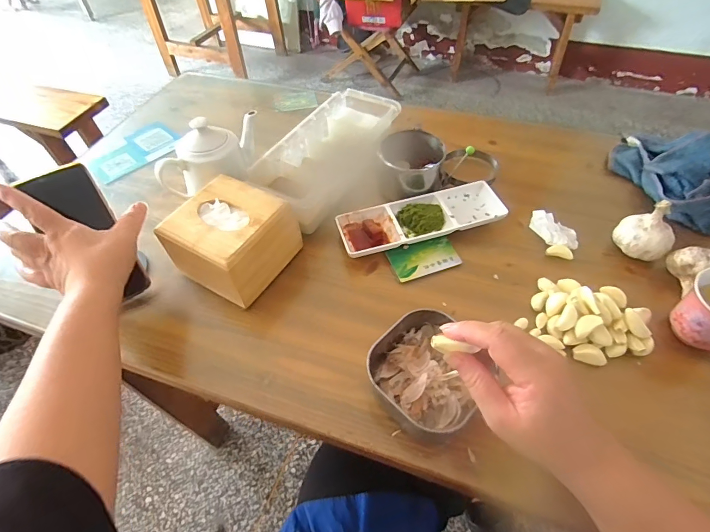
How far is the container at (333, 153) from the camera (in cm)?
58.0
